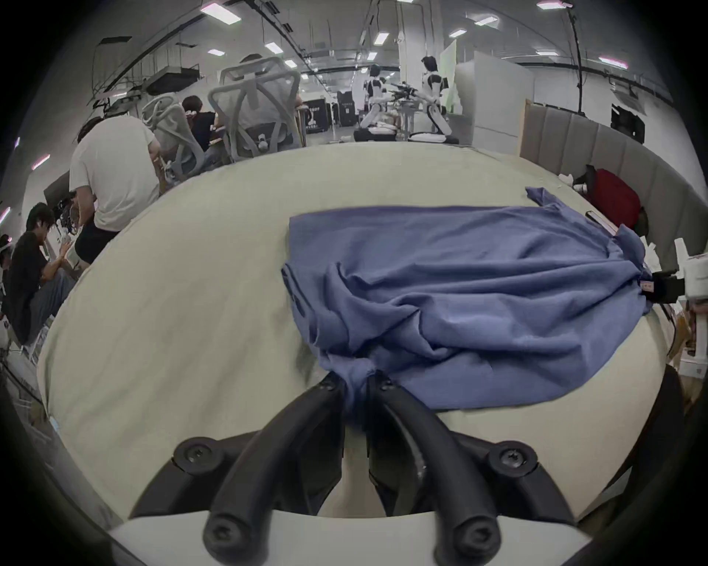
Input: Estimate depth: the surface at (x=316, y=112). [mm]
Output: 4728 millimeters.
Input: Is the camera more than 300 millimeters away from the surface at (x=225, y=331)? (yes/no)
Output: No.
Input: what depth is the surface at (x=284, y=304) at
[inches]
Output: 6.5 inches.
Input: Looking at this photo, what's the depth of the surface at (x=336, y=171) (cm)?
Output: 44.1 centimeters.
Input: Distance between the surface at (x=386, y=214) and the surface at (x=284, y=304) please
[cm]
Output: 16.1 centimeters.
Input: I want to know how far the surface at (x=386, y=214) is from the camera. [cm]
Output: 24.5 centimeters.
